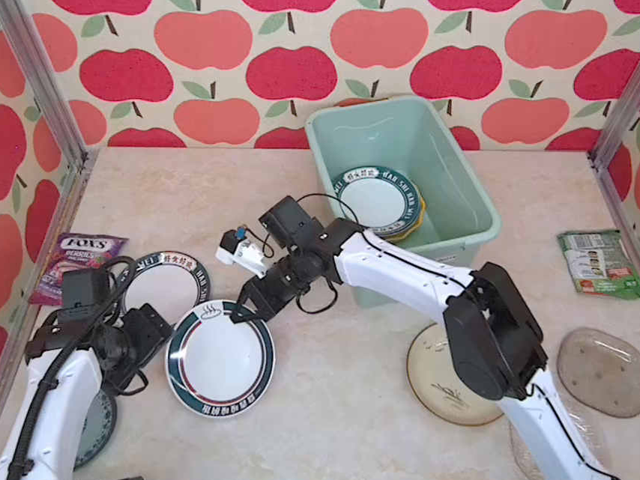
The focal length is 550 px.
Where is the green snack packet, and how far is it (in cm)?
(599, 263), 103.5 cm
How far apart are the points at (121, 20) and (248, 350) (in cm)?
65.0
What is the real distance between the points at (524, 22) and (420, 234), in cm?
44.4
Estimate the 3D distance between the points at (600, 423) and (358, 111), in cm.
65.8
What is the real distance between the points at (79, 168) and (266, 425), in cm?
73.9
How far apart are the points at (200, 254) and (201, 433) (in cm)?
33.5
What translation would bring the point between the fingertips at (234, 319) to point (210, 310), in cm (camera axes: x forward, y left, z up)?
0.0, 3.8, 1.5
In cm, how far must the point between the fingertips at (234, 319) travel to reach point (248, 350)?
5.7
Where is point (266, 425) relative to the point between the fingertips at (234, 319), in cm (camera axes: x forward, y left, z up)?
-3.7, -5.5, -15.9
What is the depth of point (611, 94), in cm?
114.0
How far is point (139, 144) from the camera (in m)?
1.247
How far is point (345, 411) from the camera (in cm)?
87.5
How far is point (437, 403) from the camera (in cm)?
86.6
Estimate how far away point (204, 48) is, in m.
1.075
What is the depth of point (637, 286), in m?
1.013
